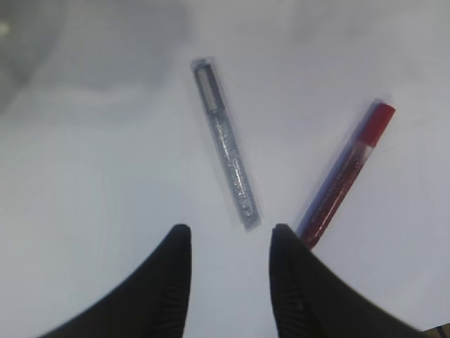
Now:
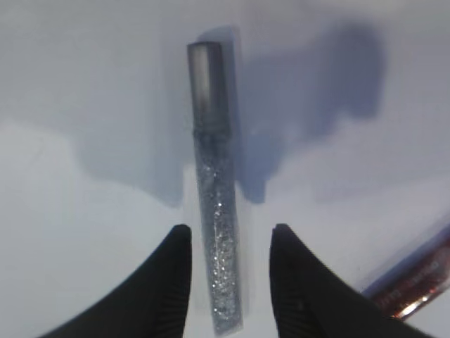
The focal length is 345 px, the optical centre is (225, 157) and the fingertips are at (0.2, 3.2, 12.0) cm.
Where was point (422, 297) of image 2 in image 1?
[353, 173]
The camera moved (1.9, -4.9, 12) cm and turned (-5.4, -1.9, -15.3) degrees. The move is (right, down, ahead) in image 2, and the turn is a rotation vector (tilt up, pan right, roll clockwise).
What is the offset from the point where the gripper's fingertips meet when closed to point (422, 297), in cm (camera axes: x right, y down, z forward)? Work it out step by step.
In image 1: (353, 173)
Lens distortion: small
Without the rotation = (353, 173) rotated by (5.4, 1.9, 15.3) degrees = (361, 176)
Parallax in y = 176 - 297 = -121 px
Pixels from centre = 176 - 157 = 19 px
Depth = (focal length * move down - pixels from centre * move ahead) / parallax = (345 * (-4.9) - 19 * 12) / (-121) = (-1690.5 - 228) / (-121) = -1918.5 / (-121) = 15.9 cm
Right of the camera = (x - centre x) * depth / focal length = (422 - 225) * 15.9 / 345 = 9.1 cm
Down from the camera = (y - centre y) * depth / focal length = (297 - 157) * 15.9 / 345 = 6.5 cm
Offset = (right, down, depth) - fingertips = (9.1, 6.5, 15.9) - (0.2, 3.2, 12.0) = (8.9, 3.3, 3.9) cm
Would closing now pinch that exact spot? no
